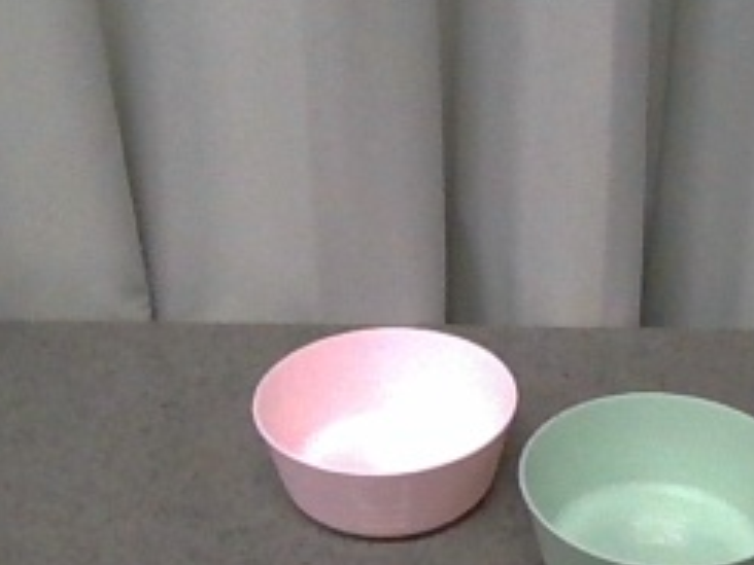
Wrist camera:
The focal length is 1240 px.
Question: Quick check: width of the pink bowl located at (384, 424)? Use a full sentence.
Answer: Edge to edge, the pink bowl located at (384, 424) spans 11.4 centimetres.

